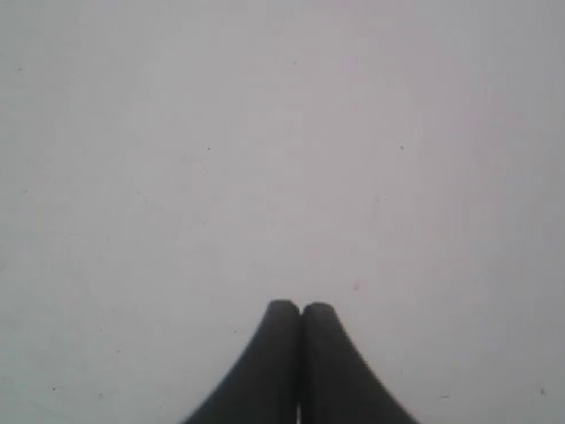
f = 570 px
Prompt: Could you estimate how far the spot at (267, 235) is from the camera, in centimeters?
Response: The camera is 28.8 cm from the spot at (267, 235).

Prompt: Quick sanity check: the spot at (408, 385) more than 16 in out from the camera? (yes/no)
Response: No

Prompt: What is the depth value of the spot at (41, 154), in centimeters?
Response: 29.1 cm, roughly.

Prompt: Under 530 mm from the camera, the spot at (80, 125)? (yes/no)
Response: Yes

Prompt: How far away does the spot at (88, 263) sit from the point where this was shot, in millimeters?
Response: I'd estimate 278 mm.

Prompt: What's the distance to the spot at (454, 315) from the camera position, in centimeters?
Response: About 28.4 cm from the camera.

